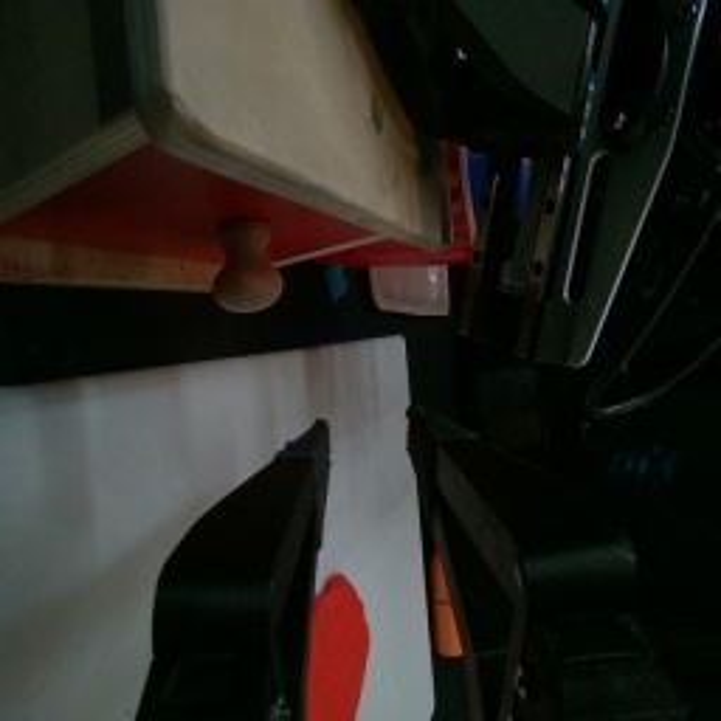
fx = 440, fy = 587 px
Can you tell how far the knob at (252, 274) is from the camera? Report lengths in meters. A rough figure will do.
About 0.15 m
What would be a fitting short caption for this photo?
Robot gripper near a wooden box
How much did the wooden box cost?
Can't tell from the photo
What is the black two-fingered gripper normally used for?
It is used for grasping and moving objects.
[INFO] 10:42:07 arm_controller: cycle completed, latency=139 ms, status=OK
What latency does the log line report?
139 ms
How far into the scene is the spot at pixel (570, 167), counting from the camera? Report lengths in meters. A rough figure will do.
About 0.17 m
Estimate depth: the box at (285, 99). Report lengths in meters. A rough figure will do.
About 0.09 m
